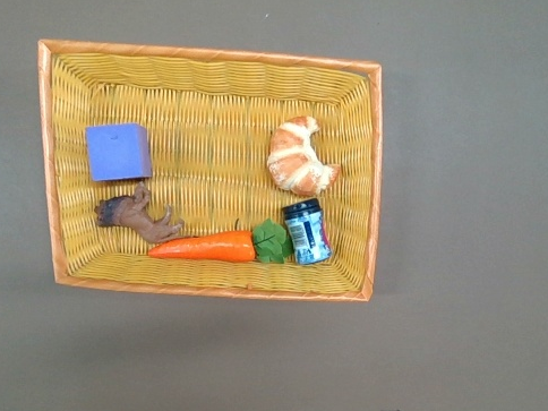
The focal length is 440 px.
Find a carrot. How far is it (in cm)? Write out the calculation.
Position in the image: (232, 246)
Edges: (156, 246), (253, 246)
Size in the image = 253 - 156 = 97 px
Real size ~ 12.7 cm
Depth = focal length * real size / size in the image = 440 * 12.7 / 97 = 57.6 cm
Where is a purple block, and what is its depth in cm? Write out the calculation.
Position in the image: (117, 145)
Edges: (89, 154), (147, 149)
Size in the image = sqrt((147 - 89)**2 + (154 - 149)**2) = 58 px
Real size ~ 6.6 cm
Depth = focal length * real size / size in the image = 440 * 6.6 / 58 = 50.1 cm
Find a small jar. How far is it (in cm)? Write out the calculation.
Position in the image: (304, 217)
Edges: (299, 203), (316, 262)
Size in the image = sqrt((316 - 299)**2 + (262 - 203)**2) = 61 px
Real size ~ 7.7 cm
Depth = focal length * real size / size in the image = 440 * 7.7 / 61 = 55.5 cm
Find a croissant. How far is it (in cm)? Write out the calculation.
Position in the image: (296, 168)
Edges: (282, 125), (317, 193)
Size in the image = sqrt((317 - 282)**2 + (193 - 125)**2) = 76 px
Real size ~ 9.4 cm
Depth = focal length * real size / size in the image = 440 * 9.4 / 76 = 54.4 cm
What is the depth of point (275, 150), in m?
0.539
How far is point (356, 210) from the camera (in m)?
0.562
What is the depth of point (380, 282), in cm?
60.4
